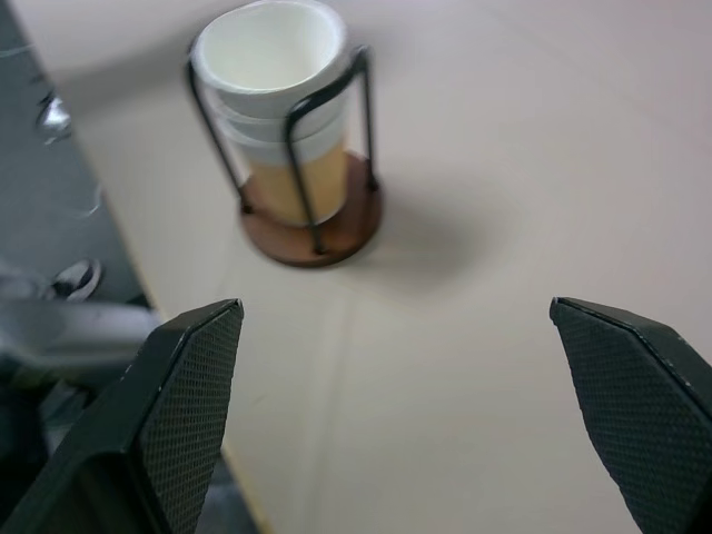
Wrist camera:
depth at the stacked cups at pixel [273, 67] (centimeters) = 22
depth at point [70, 340] (centimeters) = 43
viewer distance to point [648, 465] (centimeters) = 7
depth reading for point [672, 394] (centimeters) = 6
point [129, 374] camera range (centimeters) = 7
nearest to cam (point [581, 393]|point [266, 56]) = point [581, 393]
